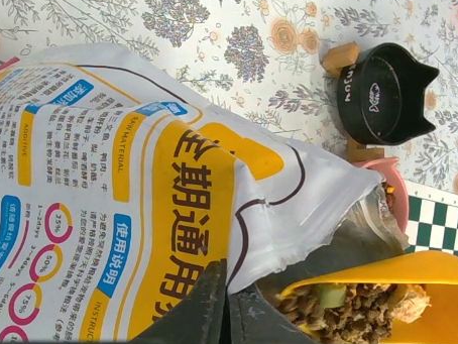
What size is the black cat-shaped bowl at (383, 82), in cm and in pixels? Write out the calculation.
Physical size ≈ 12.5 cm
Edge pixels: (383, 145), (390, 43)
Size in the image = sqrt((390 - 383)^2 + (145 - 43)^2) = 102 px
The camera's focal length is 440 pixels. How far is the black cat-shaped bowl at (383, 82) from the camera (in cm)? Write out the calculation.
Depth = focal length * physical size / size in the image = 440 * 12.5 / 102 = 53.9 cm
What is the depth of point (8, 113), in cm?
22.1
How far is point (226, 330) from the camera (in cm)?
9.5
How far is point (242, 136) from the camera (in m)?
0.183
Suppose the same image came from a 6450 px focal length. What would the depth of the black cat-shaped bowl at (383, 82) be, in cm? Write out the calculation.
Depth = focal length * physical size / size in the image = 6450 * 12.5 / 102 = 790.4 cm
